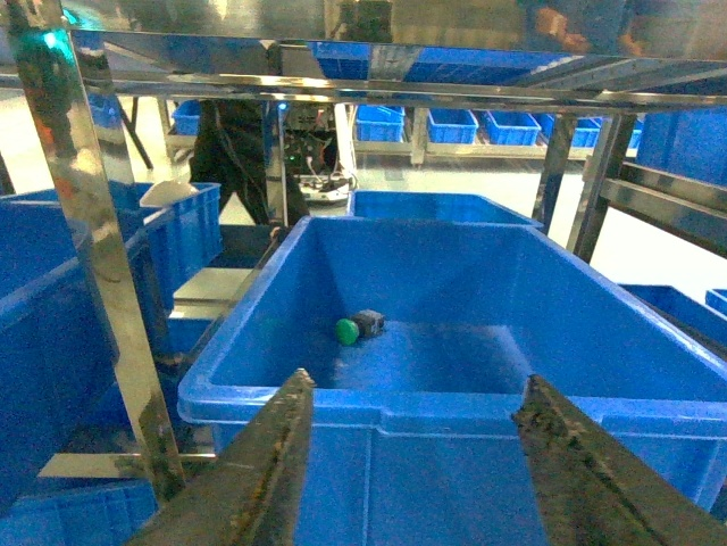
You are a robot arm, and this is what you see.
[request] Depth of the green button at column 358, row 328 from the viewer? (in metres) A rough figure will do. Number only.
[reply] 0.66
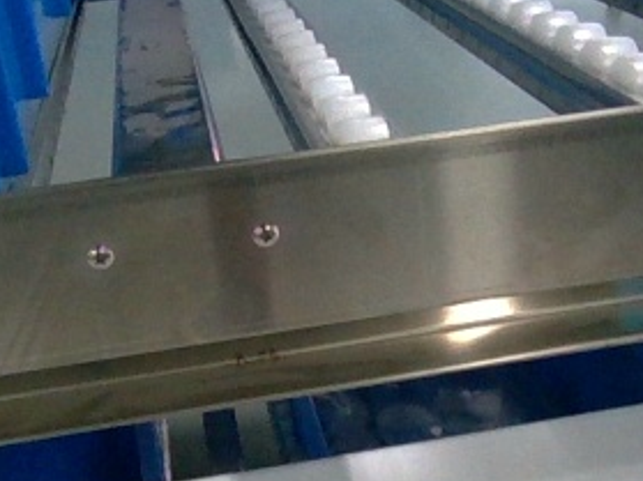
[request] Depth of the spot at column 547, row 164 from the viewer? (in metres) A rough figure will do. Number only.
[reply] 0.33
